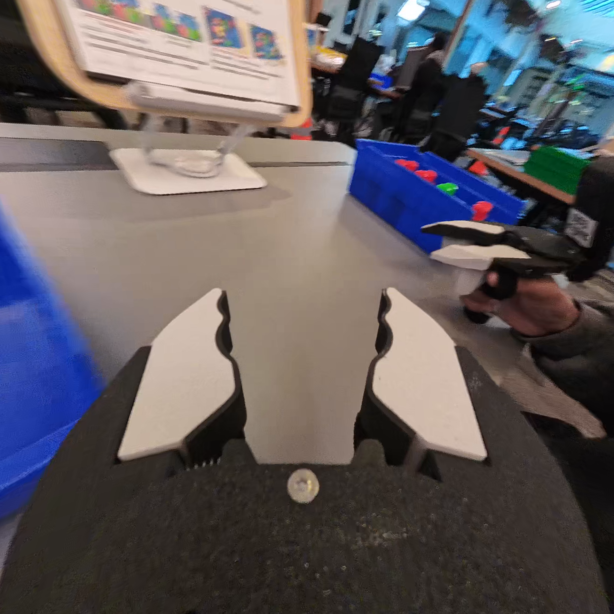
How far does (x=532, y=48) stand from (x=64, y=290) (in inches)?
321.41

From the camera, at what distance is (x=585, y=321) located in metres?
0.287

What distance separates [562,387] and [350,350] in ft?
0.948

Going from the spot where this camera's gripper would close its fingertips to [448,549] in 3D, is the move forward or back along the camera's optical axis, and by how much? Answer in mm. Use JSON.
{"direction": "back", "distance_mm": 102}

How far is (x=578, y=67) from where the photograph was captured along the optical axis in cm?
461.8

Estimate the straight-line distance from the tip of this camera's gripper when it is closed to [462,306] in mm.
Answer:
341

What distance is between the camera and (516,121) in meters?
4.761

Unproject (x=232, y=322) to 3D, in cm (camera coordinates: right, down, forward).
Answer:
(-7.8, 1.6, 26.7)

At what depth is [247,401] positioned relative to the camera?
0.217 metres

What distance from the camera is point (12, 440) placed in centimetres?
16.3

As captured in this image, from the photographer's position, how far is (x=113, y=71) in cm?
27.5

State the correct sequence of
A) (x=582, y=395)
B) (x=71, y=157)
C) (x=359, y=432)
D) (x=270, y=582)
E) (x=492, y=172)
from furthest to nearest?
(x=492, y=172) → (x=71, y=157) → (x=582, y=395) → (x=359, y=432) → (x=270, y=582)

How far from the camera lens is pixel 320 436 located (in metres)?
0.212

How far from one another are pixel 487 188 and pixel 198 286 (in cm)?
59.6

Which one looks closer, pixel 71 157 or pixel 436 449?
pixel 436 449

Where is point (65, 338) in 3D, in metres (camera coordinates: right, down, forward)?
(-0.110, 0.014, 0.117)

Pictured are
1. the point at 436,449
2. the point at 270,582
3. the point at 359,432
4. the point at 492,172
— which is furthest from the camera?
the point at 492,172

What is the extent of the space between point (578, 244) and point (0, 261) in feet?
1.787

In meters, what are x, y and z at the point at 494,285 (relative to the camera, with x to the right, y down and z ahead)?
(0.206, -0.024, 0.283)

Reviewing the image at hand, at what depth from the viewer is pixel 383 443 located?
71 millimetres

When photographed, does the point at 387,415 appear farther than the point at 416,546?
Yes

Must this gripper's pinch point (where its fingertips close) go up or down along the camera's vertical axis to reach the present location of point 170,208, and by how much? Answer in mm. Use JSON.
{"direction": "up", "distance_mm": 136}

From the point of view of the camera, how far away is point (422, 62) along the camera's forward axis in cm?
253.3

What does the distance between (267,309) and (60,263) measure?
8.52 inches

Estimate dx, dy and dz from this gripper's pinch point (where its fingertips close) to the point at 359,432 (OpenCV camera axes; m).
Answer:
(0.046, 0.117, 0.078)

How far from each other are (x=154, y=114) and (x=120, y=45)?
0.238 feet

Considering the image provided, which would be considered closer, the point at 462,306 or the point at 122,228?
the point at 122,228
